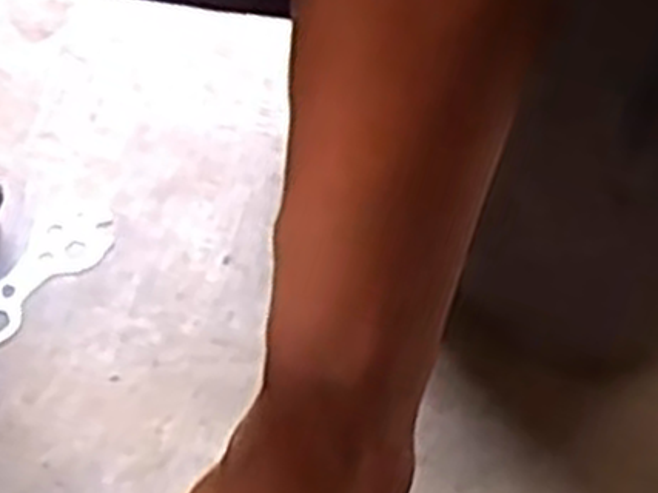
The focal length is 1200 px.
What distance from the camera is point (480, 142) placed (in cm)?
37.1

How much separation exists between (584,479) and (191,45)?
386 mm

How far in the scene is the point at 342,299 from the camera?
14.96 inches

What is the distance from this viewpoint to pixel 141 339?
69.6 cm

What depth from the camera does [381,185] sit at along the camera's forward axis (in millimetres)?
369

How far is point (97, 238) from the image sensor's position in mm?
733

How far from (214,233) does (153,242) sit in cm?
3.8

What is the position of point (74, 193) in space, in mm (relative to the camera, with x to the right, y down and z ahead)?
(-160, -33, 752)

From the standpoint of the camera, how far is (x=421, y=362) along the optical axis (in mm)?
401

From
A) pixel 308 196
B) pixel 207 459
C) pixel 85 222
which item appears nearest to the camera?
pixel 308 196

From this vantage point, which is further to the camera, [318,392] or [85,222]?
[85,222]

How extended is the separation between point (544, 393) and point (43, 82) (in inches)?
15.22

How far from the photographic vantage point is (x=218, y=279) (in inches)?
28.42

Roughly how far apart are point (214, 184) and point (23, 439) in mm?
204

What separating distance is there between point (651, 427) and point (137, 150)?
1.178 feet

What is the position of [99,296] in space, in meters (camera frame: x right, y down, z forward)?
(-0.137, 0.030, 0.710)

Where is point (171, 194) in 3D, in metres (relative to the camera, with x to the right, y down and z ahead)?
(-0.099, -0.033, 0.757)

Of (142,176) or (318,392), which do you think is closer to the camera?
(318,392)

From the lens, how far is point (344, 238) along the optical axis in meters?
0.375

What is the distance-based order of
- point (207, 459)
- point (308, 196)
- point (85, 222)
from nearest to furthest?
point (308, 196)
point (207, 459)
point (85, 222)

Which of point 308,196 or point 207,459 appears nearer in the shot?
point 308,196

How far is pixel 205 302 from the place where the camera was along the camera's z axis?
0.713 metres

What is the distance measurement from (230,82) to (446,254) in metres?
0.449
